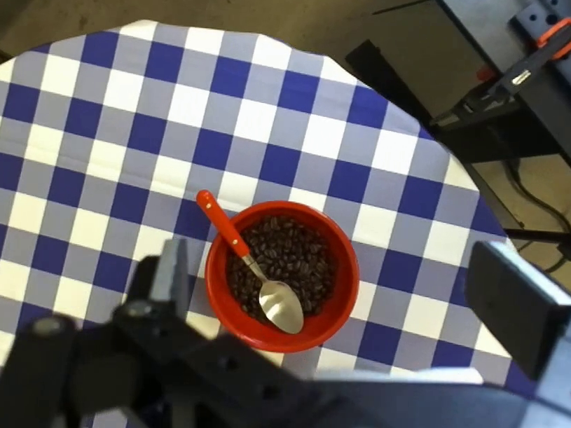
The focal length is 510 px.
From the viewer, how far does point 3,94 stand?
1.987 ft

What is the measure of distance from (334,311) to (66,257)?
33.0 centimetres

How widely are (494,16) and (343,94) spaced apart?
0.565ft

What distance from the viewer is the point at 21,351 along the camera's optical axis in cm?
9.4

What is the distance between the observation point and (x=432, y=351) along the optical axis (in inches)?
24.26

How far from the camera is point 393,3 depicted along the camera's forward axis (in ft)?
4.61

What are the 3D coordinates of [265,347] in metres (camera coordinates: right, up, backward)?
(-0.023, -0.147, -0.571)

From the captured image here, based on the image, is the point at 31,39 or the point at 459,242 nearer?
the point at 459,242

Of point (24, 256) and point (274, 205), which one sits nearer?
point (274, 205)

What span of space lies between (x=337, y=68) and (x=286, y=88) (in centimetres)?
6.2

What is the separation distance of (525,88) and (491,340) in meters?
0.28

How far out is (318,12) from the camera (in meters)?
1.41

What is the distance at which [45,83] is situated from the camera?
0.60m

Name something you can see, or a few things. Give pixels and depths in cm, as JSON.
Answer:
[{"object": "red bowl", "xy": [295, 342], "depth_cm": 57.5}]

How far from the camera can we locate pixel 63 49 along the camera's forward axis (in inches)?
23.72

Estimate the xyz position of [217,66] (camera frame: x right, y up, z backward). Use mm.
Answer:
(-81, 175, -600)

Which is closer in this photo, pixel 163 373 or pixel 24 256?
pixel 163 373

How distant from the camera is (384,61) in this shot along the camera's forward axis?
1.32 meters
